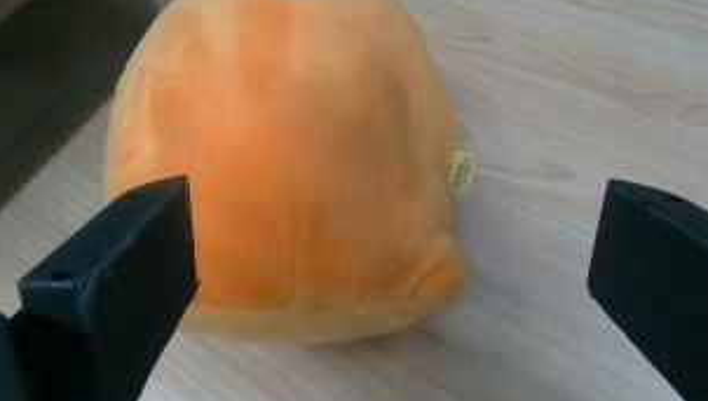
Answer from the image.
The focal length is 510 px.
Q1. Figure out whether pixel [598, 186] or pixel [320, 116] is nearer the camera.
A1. Depth-wise, of pixel [320, 116] and pixel [598, 186], the nearer is pixel [320, 116].

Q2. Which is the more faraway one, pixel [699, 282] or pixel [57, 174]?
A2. Looking at pixel [699, 282] and pixel [57, 174], the one further back is pixel [57, 174].

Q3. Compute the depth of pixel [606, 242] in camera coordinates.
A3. The distance between the lens and pixel [606, 242] is 0.094 meters.

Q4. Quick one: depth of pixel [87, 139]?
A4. Pixel [87, 139] has a depth from the camera of 0.275 meters.

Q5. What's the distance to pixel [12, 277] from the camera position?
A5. The z-distance from the camera to pixel [12, 277] is 0.238 meters.

